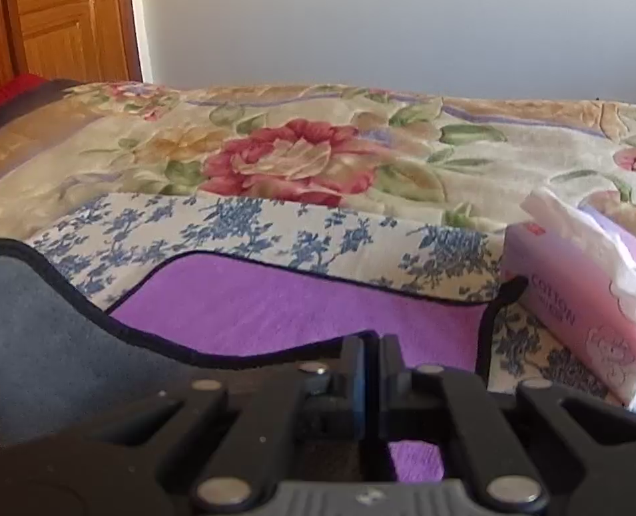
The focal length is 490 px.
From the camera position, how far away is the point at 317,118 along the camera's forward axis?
786 mm

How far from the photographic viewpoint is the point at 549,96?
1373 millimetres

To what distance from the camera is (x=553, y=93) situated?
1.36 m

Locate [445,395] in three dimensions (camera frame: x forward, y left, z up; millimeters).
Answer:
(84, -22, -25)

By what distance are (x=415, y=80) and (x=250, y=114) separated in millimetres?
892

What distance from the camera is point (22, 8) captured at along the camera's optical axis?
1292mm

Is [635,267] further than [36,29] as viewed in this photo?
No

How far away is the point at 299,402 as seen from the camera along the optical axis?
0.08m

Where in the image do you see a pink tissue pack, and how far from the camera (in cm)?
[616, 320], 24.9 cm

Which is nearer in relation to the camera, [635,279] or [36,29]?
[635,279]

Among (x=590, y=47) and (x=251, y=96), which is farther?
(x=590, y=47)

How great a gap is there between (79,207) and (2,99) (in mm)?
508

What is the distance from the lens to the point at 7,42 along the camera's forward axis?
2.772 ft

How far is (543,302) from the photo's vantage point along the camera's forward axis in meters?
0.32

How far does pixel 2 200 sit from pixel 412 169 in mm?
593

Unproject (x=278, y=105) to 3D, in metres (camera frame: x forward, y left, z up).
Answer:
(0.849, 0.073, 0.270)

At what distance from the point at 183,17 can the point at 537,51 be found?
4.374 ft

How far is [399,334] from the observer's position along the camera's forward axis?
13.09 inches
